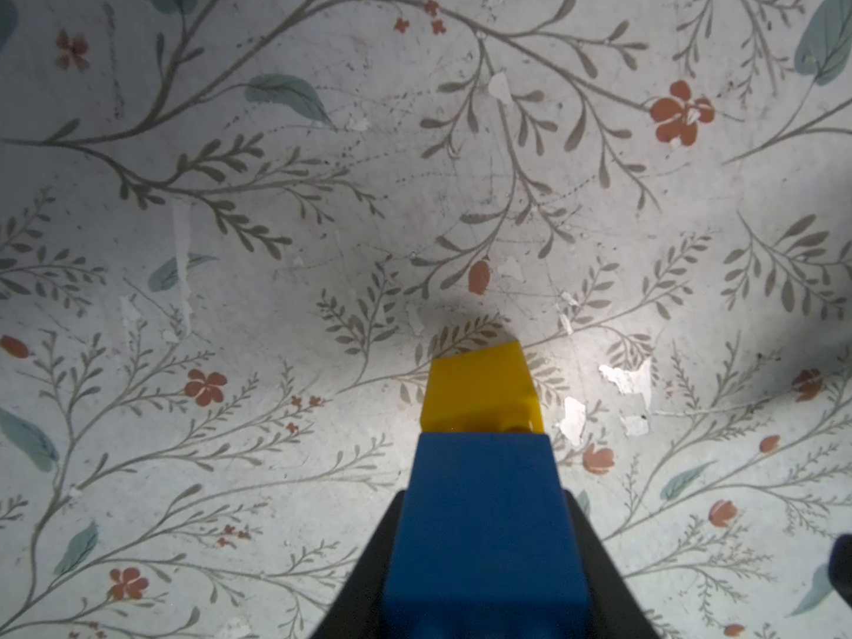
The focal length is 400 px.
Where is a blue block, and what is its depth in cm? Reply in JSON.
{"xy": [486, 563], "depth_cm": 6.6}
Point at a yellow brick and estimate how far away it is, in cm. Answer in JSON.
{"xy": [482, 397], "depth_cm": 11.0}
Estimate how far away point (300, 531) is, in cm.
15.2
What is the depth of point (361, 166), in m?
0.125
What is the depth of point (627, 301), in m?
0.138
